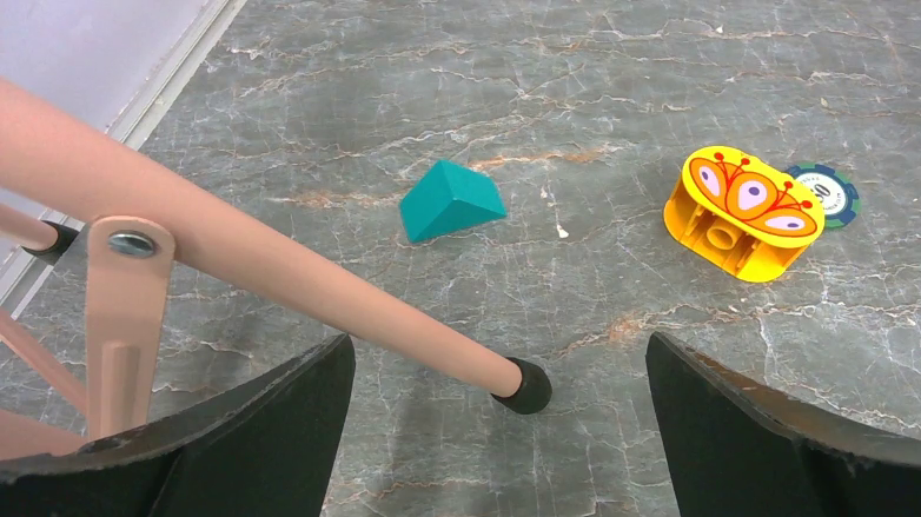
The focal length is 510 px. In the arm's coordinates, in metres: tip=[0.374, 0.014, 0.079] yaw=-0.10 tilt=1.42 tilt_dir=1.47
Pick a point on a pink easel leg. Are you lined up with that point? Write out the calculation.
Pink easel leg: pixel (67, 167)
Spot straight below the gripper: (502, 381)
Error right in the picture ≈ -0.058 m
Error up in the picture ≈ -0.011 m (measured parallel to the ground, though from here the point appears above the landing spot)
Picture right, in the arm's axes = (cos(yaw), sin(yaw)) = (cos(-0.10), sin(-0.10)) = (0.995, -0.100)
Picture up, in the arm's axes = (-sin(yaw), cos(yaw)) = (0.100, 0.995)
Move = error right × picture right + error up × picture up = -0.058 × (0.995, -0.100) + (-0.011) × (0.100, 0.995) = (-0.059, -0.005) m
New position = tip + move = (0.374, 0.014) + (-0.059, -0.005) = (0.315, 0.009) m
Distance to move = √((-0.059)² + (-0.005)²) = 0.059 m
Lined up (within 0.02 m)? 0.059 ≥ 0.02, so no
